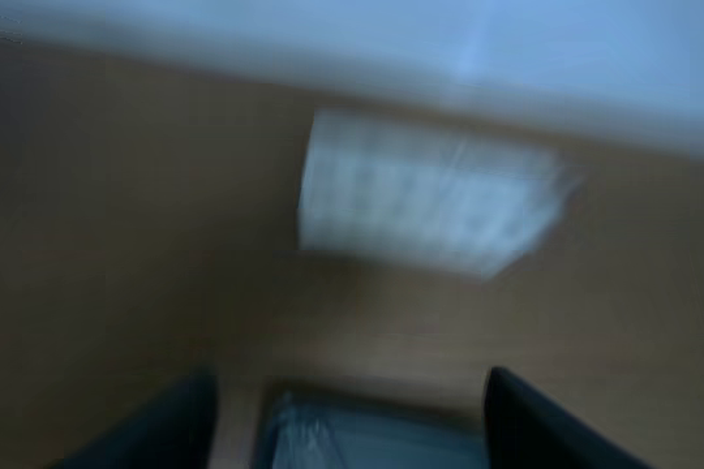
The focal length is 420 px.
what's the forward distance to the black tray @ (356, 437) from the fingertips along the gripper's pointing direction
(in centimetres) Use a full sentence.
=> The fingertips would draw level with the black tray @ (356, 437) after a forward move of 15.9 cm.
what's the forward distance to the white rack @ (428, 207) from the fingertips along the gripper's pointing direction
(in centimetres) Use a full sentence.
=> The fingertips would draw level with the white rack @ (428, 207) after a forward move of 32.0 cm.
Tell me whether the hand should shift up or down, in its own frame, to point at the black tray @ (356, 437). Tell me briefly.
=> You'd move down.
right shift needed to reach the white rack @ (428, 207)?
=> Yep
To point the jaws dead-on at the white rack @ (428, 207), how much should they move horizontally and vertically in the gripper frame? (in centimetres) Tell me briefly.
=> Shift 7.1 cm right and 8.7 cm down.
